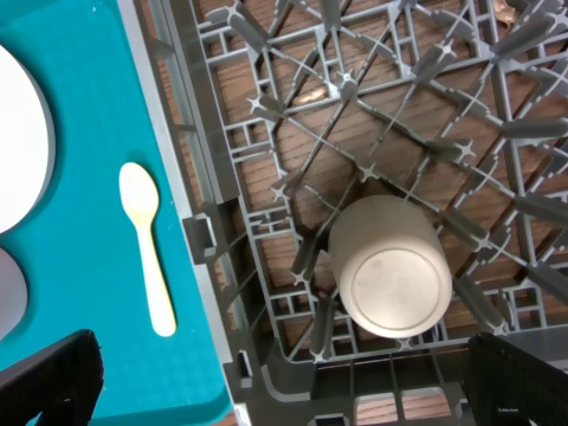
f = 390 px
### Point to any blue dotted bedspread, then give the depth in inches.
I can't see the blue dotted bedspread here.

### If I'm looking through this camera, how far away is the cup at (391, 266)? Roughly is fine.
It's 8 inches away.

